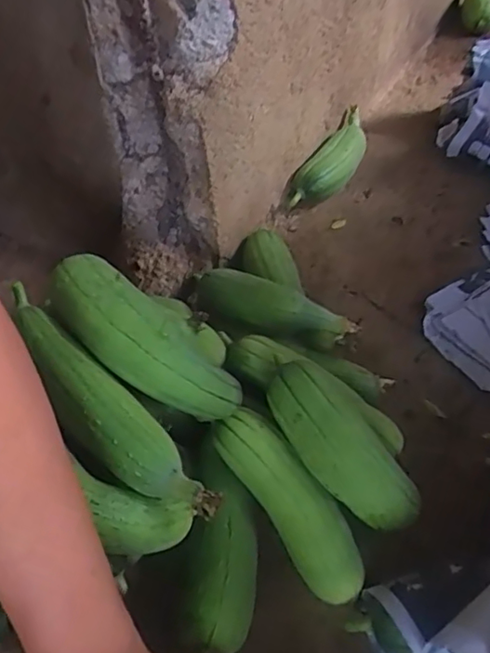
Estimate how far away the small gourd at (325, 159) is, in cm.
82.9
